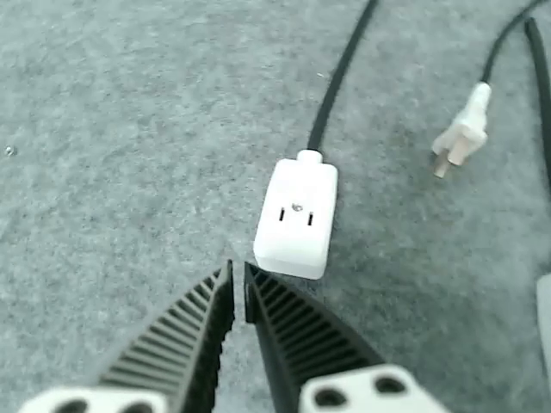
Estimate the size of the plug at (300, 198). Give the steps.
True span: about 5.7 cm
Opposite edges: (286, 273), (309, 150)
Span in pixels = sqrt((309 - 286)^2 + (273 - 150)^2) = 125 px
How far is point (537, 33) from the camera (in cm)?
20.1
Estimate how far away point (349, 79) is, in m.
0.204
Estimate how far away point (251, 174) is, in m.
0.193
